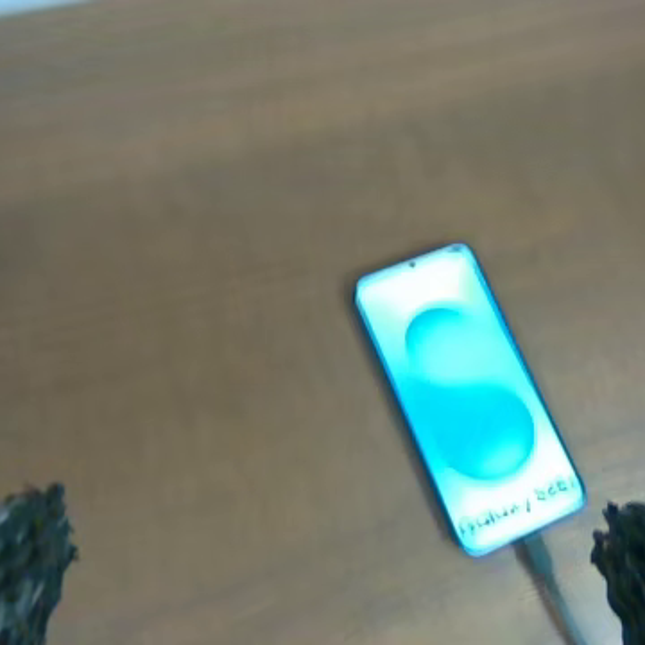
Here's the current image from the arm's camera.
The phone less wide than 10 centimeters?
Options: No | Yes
Yes
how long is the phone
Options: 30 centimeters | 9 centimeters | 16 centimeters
16 centimeters
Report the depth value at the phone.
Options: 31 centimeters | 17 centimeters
31 centimeters
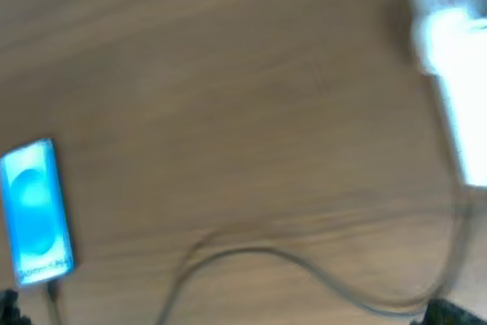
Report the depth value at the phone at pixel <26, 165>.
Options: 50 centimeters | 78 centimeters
50 centimeters
